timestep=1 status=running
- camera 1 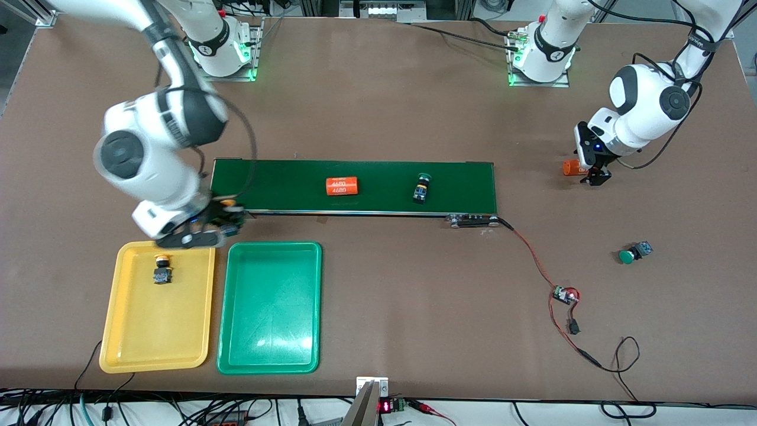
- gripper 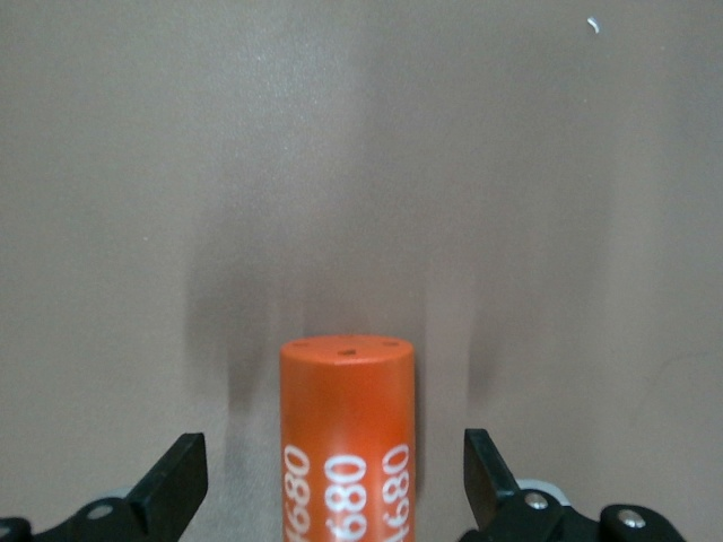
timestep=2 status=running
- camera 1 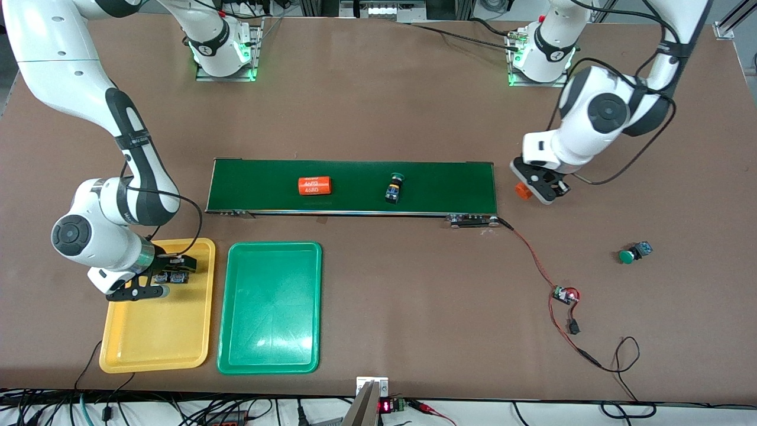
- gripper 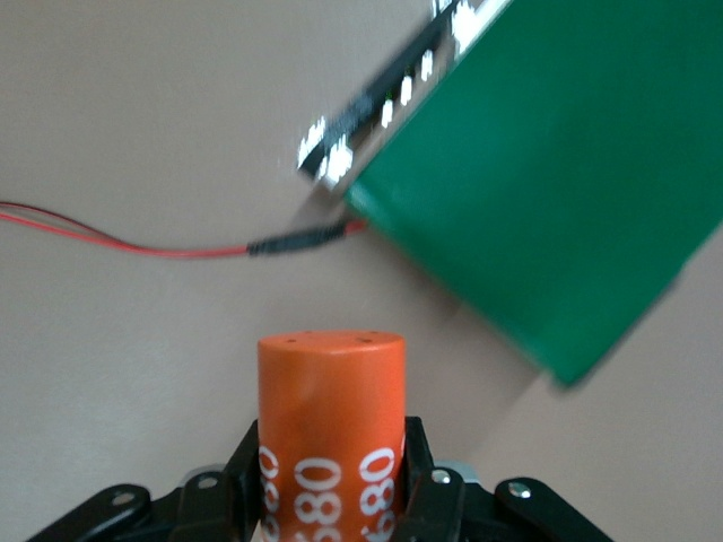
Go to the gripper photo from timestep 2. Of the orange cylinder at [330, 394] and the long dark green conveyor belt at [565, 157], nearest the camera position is the orange cylinder.
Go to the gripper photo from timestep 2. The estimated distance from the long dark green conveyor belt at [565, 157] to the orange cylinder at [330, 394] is 15.9 cm.
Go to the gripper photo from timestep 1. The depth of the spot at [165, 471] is 12.3 cm.
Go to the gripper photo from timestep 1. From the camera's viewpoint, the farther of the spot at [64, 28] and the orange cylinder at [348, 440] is the spot at [64, 28].
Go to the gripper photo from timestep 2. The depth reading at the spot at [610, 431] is 29.7 cm.
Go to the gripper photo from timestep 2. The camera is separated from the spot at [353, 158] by 20.6 cm.
